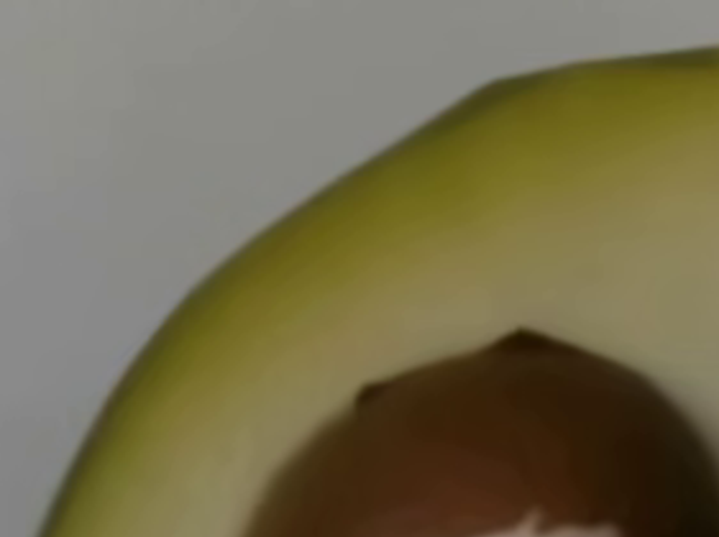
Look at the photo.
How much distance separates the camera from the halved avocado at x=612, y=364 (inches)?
That's 4.5 inches.
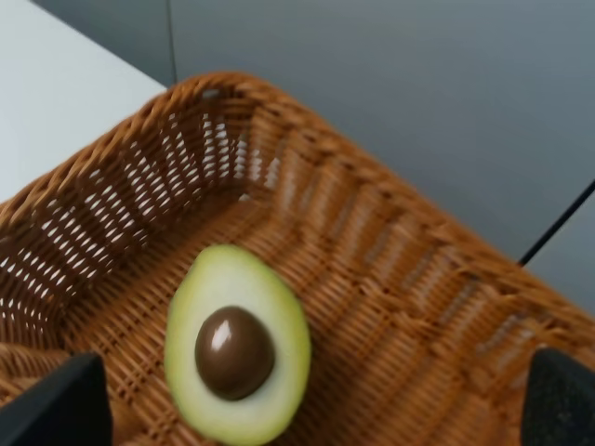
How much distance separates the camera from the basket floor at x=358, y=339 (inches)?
That's 11.6 inches.
